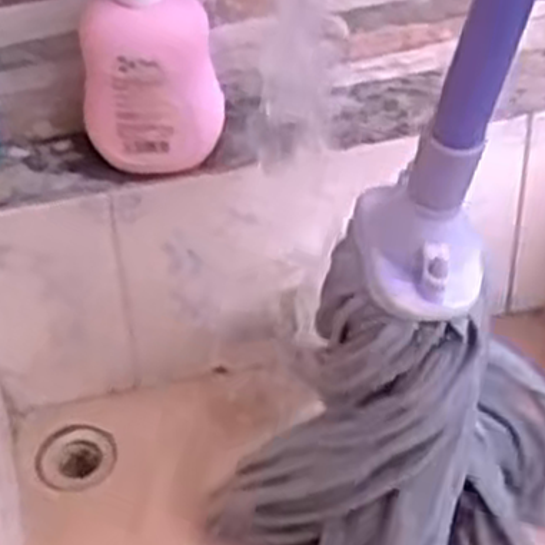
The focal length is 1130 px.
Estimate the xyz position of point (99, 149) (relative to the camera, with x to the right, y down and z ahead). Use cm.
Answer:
(-12.0, -8.5, 77.0)

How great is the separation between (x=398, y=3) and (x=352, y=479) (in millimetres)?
347

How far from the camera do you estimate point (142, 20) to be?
0.705 meters

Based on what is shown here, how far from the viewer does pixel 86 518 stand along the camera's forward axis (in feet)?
2.676

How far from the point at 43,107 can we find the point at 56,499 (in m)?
0.285

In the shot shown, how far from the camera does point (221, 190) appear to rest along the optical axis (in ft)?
2.591

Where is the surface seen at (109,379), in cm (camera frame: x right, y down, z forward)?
(-12.9, 8.5, 89.4)

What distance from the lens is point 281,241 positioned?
736 millimetres

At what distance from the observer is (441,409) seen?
0.642 metres

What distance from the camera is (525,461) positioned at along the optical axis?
82.0 centimetres

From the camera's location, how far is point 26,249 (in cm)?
77.4

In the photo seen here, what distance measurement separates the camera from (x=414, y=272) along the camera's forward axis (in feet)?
1.890

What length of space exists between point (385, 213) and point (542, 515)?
331 millimetres

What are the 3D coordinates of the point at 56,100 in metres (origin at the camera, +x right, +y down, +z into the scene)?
(-0.155, -0.123, 0.792)

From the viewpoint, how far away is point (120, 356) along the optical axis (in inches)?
34.59
